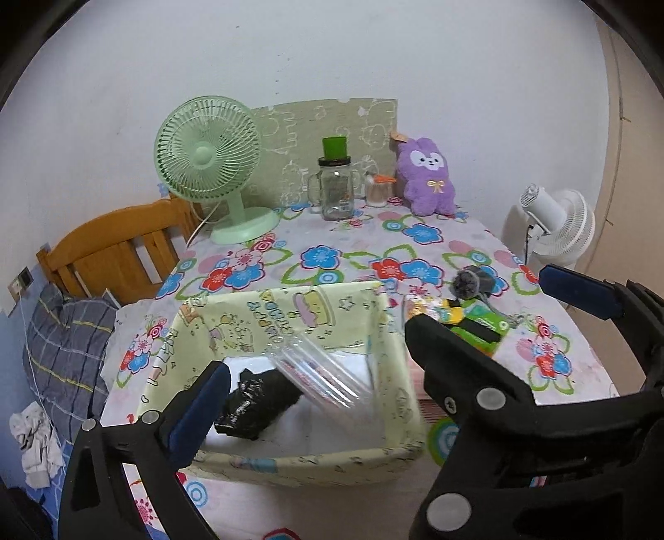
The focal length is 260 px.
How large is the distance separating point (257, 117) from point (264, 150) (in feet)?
0.309

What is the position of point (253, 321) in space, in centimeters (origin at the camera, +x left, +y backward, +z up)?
(7.9, -23.9, -3.0)

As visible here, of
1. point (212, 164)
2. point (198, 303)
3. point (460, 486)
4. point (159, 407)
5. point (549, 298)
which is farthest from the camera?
point (212, 164)

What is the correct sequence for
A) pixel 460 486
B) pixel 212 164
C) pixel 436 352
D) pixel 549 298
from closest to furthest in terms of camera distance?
pixel 460 486
pixel 436 352
pixel 549 298
pixel 212 164

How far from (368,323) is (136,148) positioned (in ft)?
2.546

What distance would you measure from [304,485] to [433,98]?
2.668 feet

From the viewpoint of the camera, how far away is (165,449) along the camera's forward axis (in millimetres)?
54

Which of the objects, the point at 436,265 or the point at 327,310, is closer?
the point at 327,310

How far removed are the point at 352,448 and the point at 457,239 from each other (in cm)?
44.1

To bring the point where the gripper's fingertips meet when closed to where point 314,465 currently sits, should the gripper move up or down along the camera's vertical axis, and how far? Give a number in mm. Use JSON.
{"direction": "down", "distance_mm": 57}

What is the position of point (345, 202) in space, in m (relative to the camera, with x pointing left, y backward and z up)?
(-0.023, -0.540, 0.195)

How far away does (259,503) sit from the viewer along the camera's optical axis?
0.520 ft

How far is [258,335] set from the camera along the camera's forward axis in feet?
0.820

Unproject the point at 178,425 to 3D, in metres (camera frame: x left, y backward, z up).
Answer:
(0.050, -0.062, -0.044)

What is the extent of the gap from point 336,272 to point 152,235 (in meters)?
0.617

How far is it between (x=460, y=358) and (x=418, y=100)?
0.712 m

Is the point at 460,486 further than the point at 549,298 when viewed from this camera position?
No

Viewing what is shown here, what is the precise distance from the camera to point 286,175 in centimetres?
62.1

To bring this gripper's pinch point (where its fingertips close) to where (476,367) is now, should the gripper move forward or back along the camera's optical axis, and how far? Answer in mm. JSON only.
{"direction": "back", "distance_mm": 73}

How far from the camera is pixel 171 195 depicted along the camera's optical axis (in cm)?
55.3

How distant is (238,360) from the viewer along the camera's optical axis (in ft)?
0.891

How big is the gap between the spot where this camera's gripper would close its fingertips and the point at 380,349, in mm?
80

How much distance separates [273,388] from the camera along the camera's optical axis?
0.693 ft

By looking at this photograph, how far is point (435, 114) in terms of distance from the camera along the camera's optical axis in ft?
1.762

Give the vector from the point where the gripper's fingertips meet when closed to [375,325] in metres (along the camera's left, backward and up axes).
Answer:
(-0.036, -0.088, 0.005)

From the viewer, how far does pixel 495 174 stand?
2.127 ft

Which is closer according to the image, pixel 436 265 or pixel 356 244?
pixel 436 265
